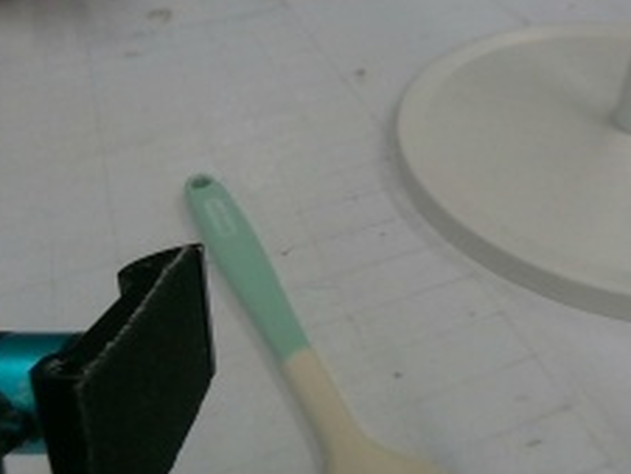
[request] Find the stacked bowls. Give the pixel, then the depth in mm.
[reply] not in this picture
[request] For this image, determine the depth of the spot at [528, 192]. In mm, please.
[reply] about 222 mm
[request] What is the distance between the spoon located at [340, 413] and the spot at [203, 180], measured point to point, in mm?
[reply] about 124 mm
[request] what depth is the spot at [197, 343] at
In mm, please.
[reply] about 97 mm
